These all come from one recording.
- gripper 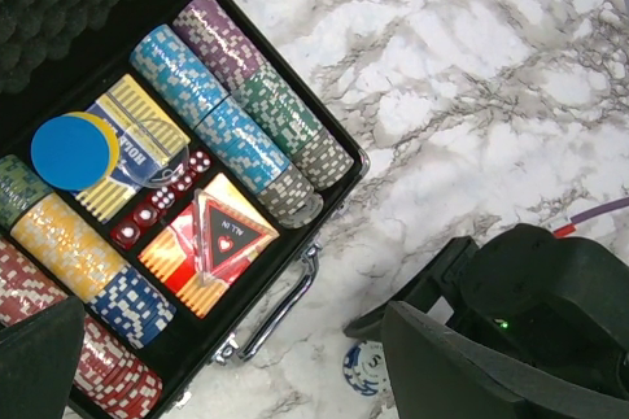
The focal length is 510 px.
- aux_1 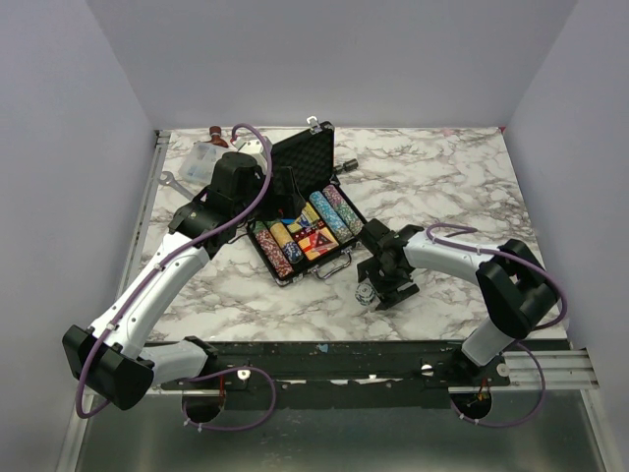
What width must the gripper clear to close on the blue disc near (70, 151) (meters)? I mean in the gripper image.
0.050 meters.

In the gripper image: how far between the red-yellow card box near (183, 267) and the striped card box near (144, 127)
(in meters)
0.105 meters.

